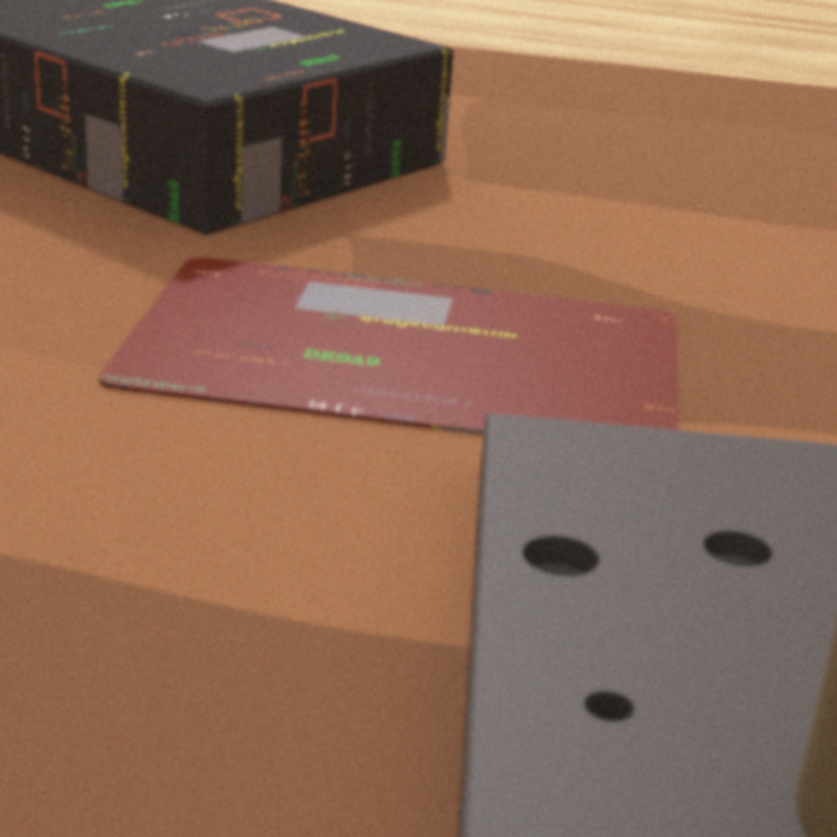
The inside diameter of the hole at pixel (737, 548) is 0.8 cm.
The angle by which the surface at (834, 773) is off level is 90°.
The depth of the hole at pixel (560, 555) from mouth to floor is 0.4 cm.
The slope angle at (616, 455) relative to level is 0°.
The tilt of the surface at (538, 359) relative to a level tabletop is 0°.
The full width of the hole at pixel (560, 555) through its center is 0.9 cm.
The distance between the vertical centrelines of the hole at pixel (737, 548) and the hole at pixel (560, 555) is 2.2 cm.
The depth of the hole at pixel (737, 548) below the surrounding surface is 0.3 cm.
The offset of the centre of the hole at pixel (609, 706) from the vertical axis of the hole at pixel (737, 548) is 3.7 cm.
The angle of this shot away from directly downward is 63°.
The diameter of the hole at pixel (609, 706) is 0.5 cm.
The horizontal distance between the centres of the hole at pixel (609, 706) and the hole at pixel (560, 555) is 2.8 cm.
